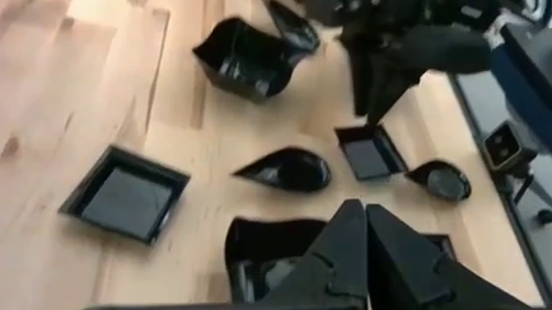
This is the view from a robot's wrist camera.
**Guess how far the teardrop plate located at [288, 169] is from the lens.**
35.7 centimetres

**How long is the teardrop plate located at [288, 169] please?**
6.6 centimetres

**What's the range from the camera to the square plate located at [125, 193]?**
29.1 centimetres

